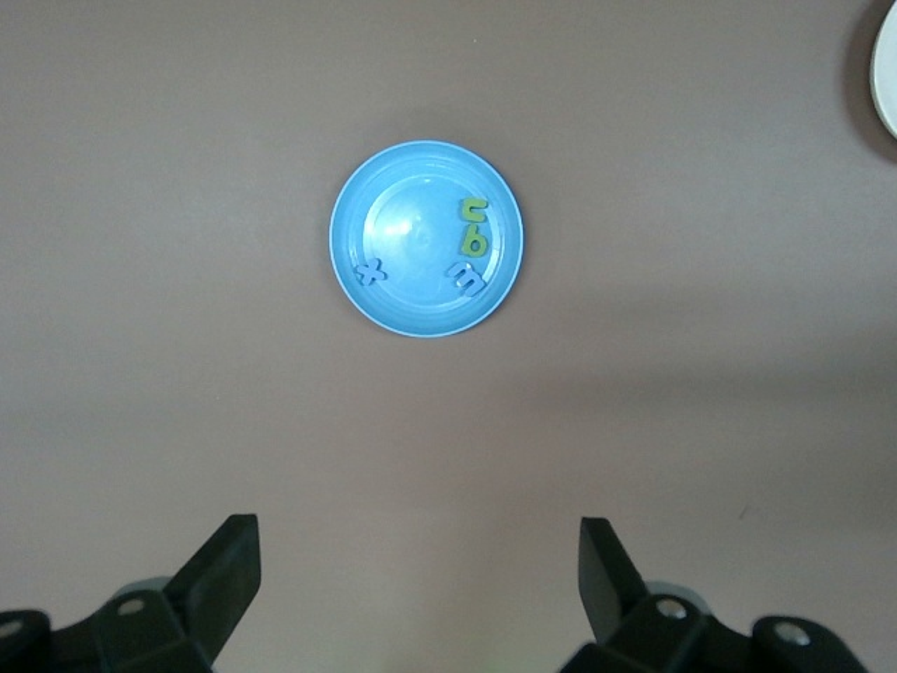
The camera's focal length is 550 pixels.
The blue plate at [425, 223] — how wide is it in reality? [millimetres] No need to be exact. Write numbers in words.
=> Two hundred millimetres.
Along the viewing direction, how far away is the blue cross-shaped letter at [369, 269]? [millimetres] No need to be exact. Write numbers in words.
=> Five hundred seventy-seven millimetres.
For this image, determine the depth of the blue plate at [425, 223]. [millimetres] No need to be exact. Write numbers in words.
=> Five hundred seventy-three millimetres.
